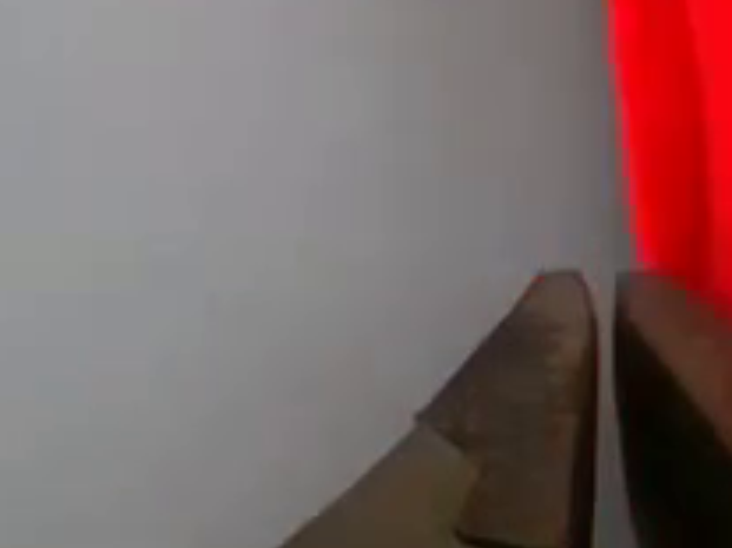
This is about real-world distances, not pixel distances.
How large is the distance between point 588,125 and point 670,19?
21 millimetres

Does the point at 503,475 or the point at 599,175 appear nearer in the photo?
the point at 503,475

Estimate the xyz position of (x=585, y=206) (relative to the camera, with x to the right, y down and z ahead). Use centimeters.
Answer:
(2.4, -0.7, 12.0)

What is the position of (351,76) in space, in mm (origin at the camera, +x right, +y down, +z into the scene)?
(-1, -22, 124)

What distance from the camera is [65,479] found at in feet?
0.372

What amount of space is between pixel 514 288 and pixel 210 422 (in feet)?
0.107

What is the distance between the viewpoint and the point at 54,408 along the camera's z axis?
0.115 m

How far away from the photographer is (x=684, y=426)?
82mm

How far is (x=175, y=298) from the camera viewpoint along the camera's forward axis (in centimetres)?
11.8

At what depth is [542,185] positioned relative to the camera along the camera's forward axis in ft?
0.397

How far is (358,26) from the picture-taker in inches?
4.96

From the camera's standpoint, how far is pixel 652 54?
105 mm

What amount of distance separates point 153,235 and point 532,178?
4.0cm

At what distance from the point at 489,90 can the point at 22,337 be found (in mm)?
54

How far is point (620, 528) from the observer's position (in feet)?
0.335

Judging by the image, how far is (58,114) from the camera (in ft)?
0.405

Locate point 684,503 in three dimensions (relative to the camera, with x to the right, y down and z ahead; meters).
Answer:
(0.024, 0.017, 0.085)

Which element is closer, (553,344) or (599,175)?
(553,344)

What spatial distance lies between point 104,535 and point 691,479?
0.057 meters

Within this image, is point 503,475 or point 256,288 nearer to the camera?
point 503,475
